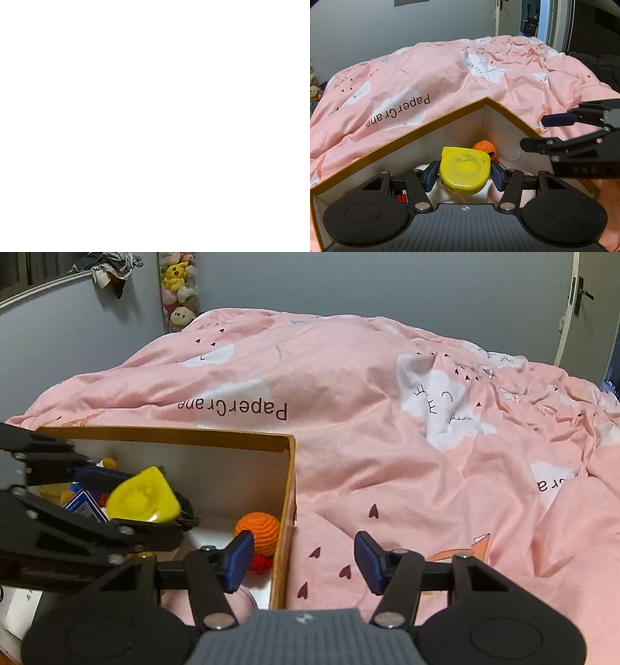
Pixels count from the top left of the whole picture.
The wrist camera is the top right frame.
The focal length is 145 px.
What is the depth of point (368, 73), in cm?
52.6
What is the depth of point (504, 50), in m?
0.73
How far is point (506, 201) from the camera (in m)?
0.07
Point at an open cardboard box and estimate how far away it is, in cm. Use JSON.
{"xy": [427, 126], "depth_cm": 16.9}
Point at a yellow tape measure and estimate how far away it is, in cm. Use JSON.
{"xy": [465, 172], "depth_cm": 12.8}
